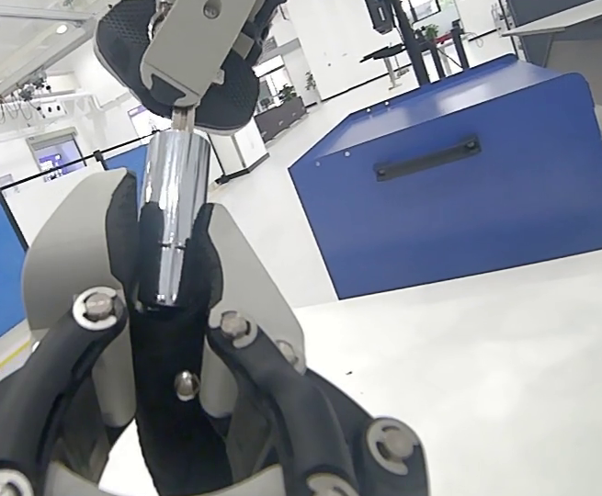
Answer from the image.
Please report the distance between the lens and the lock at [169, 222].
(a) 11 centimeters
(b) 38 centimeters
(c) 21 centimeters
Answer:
(a)
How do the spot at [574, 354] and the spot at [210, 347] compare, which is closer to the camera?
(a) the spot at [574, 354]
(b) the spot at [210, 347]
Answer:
(b)
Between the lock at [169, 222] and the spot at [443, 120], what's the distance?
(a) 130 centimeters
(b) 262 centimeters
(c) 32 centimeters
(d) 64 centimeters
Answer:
(d)
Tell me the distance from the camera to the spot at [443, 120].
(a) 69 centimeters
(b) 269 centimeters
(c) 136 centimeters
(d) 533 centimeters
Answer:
(a)
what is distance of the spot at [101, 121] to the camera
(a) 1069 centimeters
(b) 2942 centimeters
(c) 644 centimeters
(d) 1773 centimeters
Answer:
(c)
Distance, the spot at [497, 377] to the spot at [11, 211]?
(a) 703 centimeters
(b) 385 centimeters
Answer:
(b)
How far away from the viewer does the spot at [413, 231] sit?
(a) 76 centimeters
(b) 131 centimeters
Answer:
(a)
